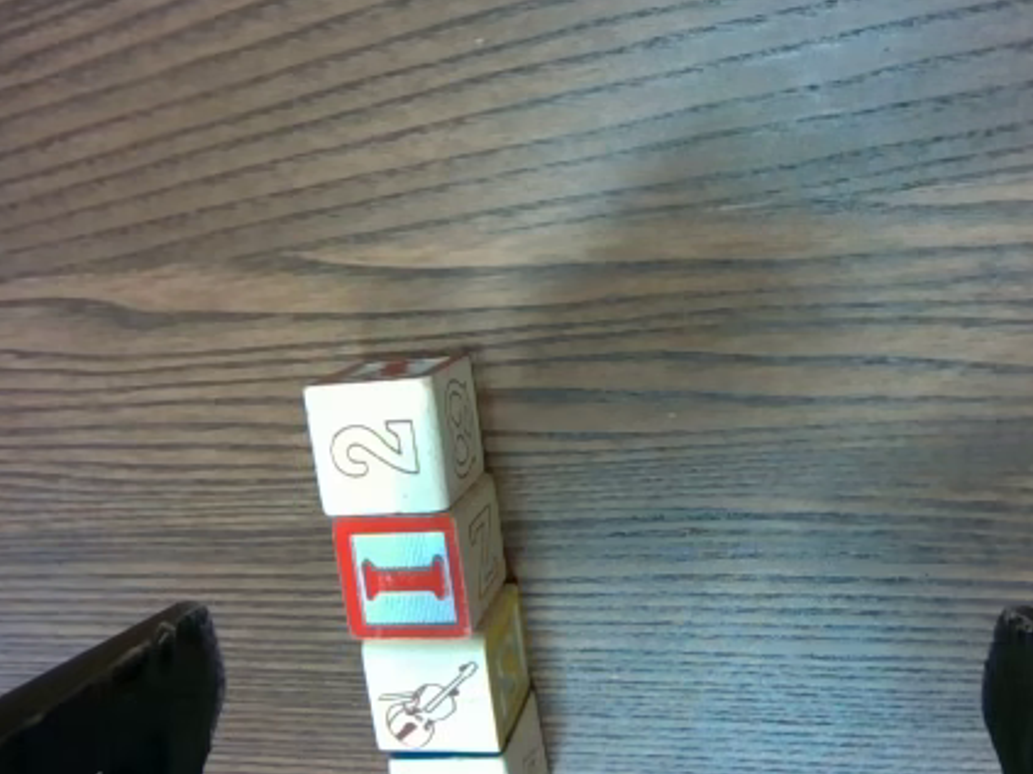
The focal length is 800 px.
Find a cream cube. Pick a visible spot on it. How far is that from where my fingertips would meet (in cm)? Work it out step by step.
Where the fingertips would meet: at (597, 648), depth ≈ 9.5 cm
Cream cube: at (391, 411), depth ≈ 17.2 cm
Ahead = object depth − fingertip depth = 17.2 − 9.5 = 7.7 cm
Right of the fingertips ≈ -4.5 cm
Down from the fingertips ≈ -2.3 cm
Total distance = √(ahead² + right² + down²) = √(7.7² + (-4.5)² + (-2.3)²) = 9.2 cm
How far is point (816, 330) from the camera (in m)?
0.184
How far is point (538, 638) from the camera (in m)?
0.209
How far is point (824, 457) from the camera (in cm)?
18.8
